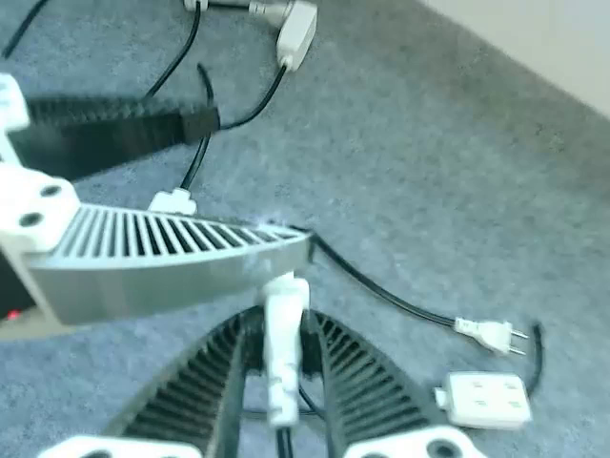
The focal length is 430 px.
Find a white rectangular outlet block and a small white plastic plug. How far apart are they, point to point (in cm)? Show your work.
White rectangular outlet block: at (480, 399), depth ~ 27.2 cm
Small white plastic plug: at (282, 358), depth ~ 11.4 cm
Offset in the image plane ~ 13.4 cm
Depth offset = 27.2 - 11.4 = 15.8 cm
Total distance = sqrt(offset in the image plane**2 + depth offset**2) = sqrt(13.4**2 + 15.8**2) = 20.7 cm
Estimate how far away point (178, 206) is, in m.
0.284
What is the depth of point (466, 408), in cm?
27.0
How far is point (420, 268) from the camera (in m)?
0.323
